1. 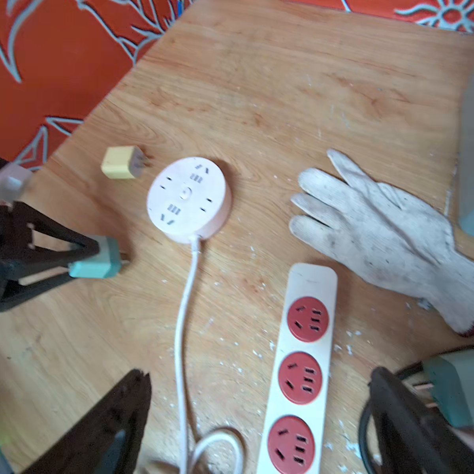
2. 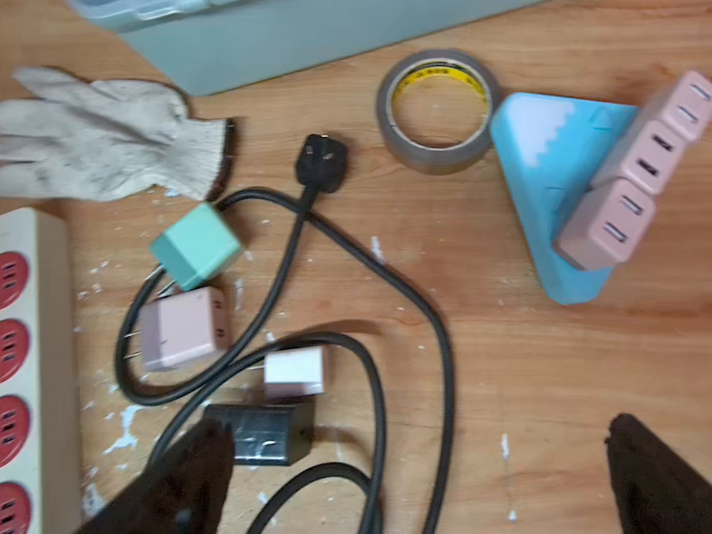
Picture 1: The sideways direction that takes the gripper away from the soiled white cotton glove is left.
